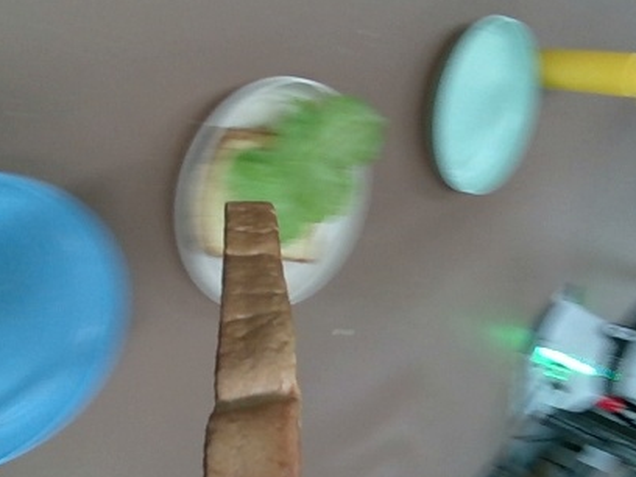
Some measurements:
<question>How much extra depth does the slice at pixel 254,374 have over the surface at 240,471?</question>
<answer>~0.021 m</answer>
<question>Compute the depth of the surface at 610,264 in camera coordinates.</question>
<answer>~1.292 m</answer>
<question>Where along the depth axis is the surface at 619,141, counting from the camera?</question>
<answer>~1.125 m</answer>
